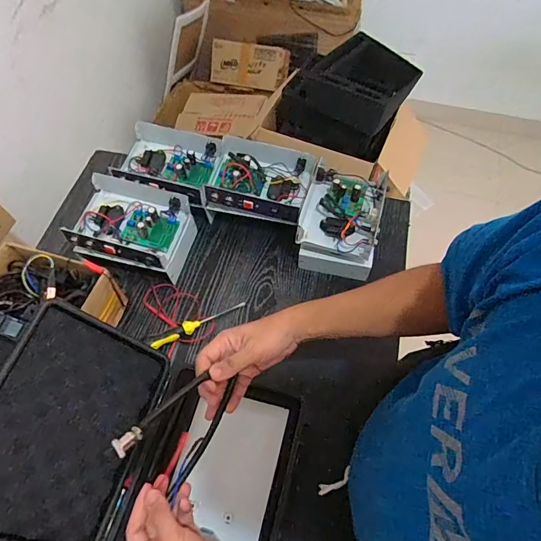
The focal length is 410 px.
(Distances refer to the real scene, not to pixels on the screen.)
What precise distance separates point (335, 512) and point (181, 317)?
423mm

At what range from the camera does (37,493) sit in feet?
1.656

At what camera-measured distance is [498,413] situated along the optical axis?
276mm

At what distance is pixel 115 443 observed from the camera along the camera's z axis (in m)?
0.381

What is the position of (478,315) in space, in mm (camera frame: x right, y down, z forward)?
(180, 39, 355)

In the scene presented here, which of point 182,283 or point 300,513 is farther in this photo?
point 182,283

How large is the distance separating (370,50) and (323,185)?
410 millimetres

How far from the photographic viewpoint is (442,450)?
12.91 inches

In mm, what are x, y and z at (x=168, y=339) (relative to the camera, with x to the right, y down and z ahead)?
(-188, 127, 758)

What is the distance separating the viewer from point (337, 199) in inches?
32.77

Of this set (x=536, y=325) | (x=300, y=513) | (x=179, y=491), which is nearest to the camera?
(x=536, y=325)

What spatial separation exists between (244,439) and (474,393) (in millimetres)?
415

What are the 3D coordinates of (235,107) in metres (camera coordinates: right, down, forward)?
(-0.138, -0.649, 1.624)

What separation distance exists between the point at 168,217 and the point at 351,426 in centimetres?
51.7

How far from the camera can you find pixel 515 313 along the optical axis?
0.301m

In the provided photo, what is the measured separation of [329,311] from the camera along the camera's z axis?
519 millimetres

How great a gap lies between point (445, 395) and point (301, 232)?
469 millimetres

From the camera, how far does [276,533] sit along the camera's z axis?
22.88 inches

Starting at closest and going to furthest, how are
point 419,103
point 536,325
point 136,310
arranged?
point 536,325, point 136,310, point 419,103

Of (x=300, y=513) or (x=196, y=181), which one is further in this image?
(x=196, y=181)

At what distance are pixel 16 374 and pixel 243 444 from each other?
0.332 metres

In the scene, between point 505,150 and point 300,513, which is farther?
point 505,150

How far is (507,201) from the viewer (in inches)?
82.08
